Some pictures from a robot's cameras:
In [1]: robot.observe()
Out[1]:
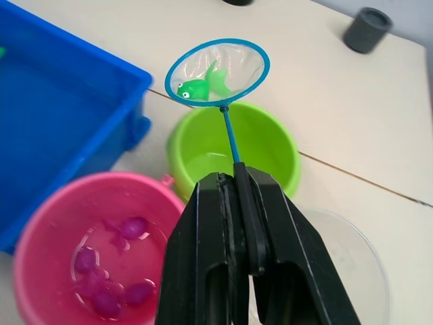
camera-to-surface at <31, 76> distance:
29.4 centimetres
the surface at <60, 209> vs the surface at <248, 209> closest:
the surface at <248, 209>
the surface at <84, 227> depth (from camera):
21.7 centimetres
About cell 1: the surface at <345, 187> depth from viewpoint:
32.1 centimetres
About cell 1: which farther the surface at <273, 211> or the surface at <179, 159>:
the surface at <179, 159>
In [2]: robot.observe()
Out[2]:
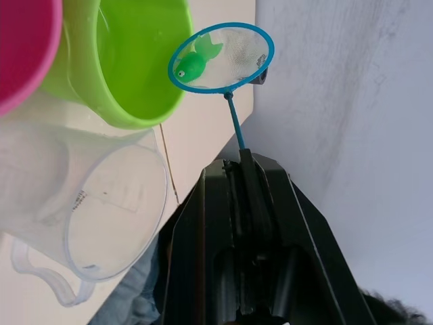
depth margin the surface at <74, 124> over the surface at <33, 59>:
10.5 centimetres
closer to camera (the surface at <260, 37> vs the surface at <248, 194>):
the surface at <248, 194>
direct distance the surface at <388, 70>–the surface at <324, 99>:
15.0 centimetres
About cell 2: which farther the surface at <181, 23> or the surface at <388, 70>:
the surface at <388, 70>
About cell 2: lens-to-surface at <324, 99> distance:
66.9 centimetres
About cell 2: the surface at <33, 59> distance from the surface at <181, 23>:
11.8 centimetres
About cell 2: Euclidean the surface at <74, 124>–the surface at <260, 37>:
16.8 centimetres
